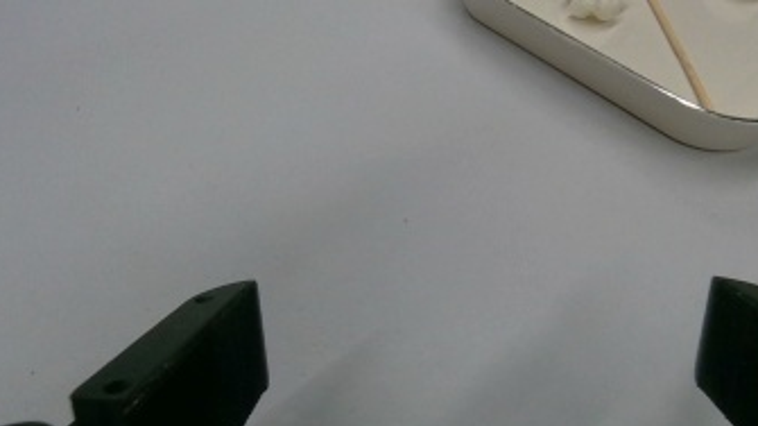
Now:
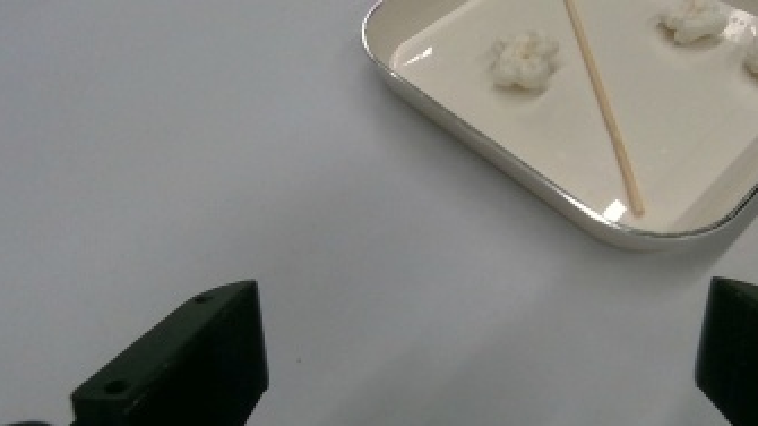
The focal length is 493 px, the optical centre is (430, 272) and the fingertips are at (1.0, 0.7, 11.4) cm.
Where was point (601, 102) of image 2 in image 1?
[669, 33]
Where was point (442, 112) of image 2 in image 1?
[532, 20]
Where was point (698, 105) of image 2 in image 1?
[754, 42]
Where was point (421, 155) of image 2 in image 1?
[505, 68]
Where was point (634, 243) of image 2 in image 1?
[712, 134]
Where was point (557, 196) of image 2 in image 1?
[645, 88]
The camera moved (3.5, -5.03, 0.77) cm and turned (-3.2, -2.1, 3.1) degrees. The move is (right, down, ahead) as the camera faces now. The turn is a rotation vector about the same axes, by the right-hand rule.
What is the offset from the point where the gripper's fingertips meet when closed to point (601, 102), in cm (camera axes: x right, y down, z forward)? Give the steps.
In image 1: (669, 33)
Lens distortion: small
Corrected for the turn = (669, 33) rotated by (3.2, 2.1, -3.1) degrees = (685, -21)
Shift in y = -21 - 102 = -123 px
Pixels from centre = -21 - 272 = -293 px
Depth = (focal length * move down - pixels from centre * move ahead) / shift = (493 * (-5.03) - (-293) * 0.77) / (-123) = (-2479.79 - (-225.61)) / (-123) = -2254.18 / (-123) = 18.3 cm
Right of the camera = (x - centre x) * depth / focal length = (601 - 430) * 18.3 / 493 = 6.3 cm
Down from the camera = (y - centre y) * depth / focal length = (102 - 272) * 18.3 / 493 = -6.3 cm
Offset = (right, down, depth) - fingertips = (6.3, -6.3, 18.3) - (1.0, 0.7, 11.4) = (5.3, -7.0, 6.9) cm
Between the fingers? no
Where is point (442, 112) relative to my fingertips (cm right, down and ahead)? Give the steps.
In image 1: (532, 20)
Lens distortion: small
Corrected for the turn = (532, 20) rotated by (3.2, 2.1, -3.1) degrees = (539, -24)
Shift in y = -24 - 112 = -136 px
Pixels from centre = -24 - 272 = -296 px
Depth = (focal length * move down - pixels from centre * move ahead) / shift = (493 * (-5.03) - (-296) * 0.77) / (-136) = (-2479.79 - (-227.92)) / (-136) = -2251.87 / (-136) = 16.6 cm
Right of the camera = (x - centre x) * depth / focal length = (442 - 430) * 16.6 / 493 = 0.4 cm
Down from the camera = (y - centre y) * depth / focal length = (112 - 272) * 16.6 / 493 = -5.4 cm
Offset = (right, down, depth) - fingertips = (0.4, -5.4, 16.6) - (1.0, 0.7, 11.4) = (-0.6, -6.1, 5.2) cm
Between the fingers? no
